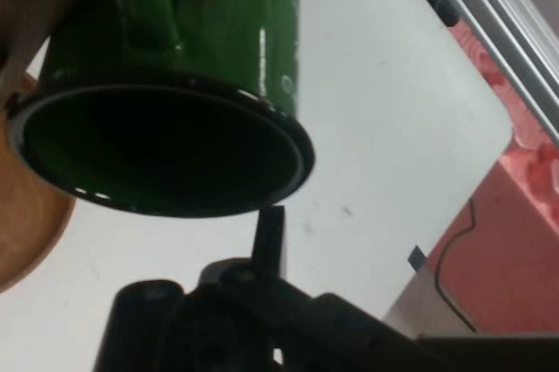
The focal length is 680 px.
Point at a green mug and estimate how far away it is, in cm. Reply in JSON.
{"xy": [159, 112], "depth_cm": 26.4}
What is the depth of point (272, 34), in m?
0.21
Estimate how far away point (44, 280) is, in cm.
39.1
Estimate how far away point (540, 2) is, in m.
1.04
